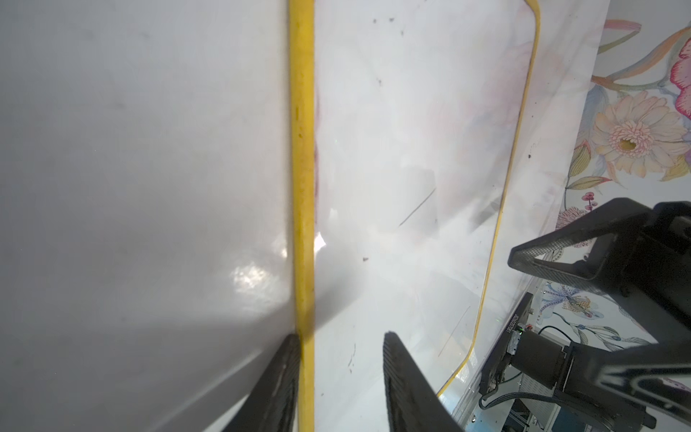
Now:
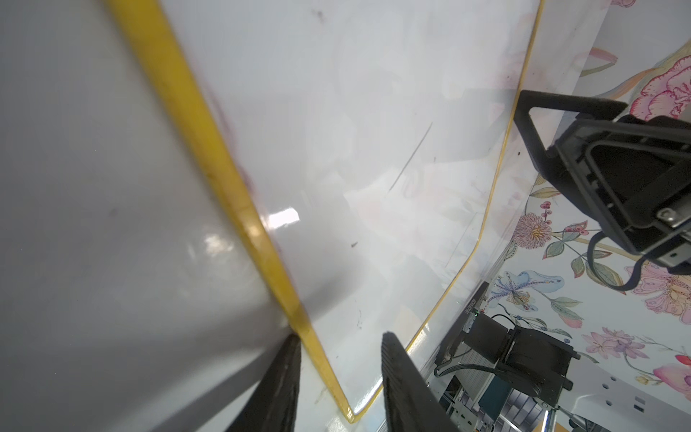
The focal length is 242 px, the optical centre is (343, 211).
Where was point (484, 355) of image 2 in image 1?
[538, 379]
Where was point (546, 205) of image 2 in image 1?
[589, 197]
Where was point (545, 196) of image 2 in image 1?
[585, 187]
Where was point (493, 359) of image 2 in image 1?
[549, 385]
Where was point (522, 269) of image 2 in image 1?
hidden
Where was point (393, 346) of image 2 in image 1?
on the gripper
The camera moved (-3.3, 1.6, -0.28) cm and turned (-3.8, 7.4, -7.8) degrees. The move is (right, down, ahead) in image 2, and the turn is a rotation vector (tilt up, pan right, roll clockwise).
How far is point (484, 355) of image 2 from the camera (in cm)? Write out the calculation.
Match in image 1: (538, 379)
Lens distortion: small, but non-square pixels can throw off triangulation
Depth ≈ 40.9 cm
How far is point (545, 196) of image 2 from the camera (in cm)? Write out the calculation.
Match in image 1: (585, 187)
Lens distortion: small
Without the rotation = (585, 187) rotated by (3.8, -7.4, 7.8) degrees = (532, 202)
Disparity in x = 532 - 545 = -13 px
Pixels from centre = 532 - 343 = 189 px
Depth = (focal length × move right - pixels from centre × move ahead) / disparity = (242 × (-3.3) - 189 × (-0.28)) / (-13) = (-798.6 - (-52.92)) / (-13) = -745.68 / (-13) = 57.4 cm
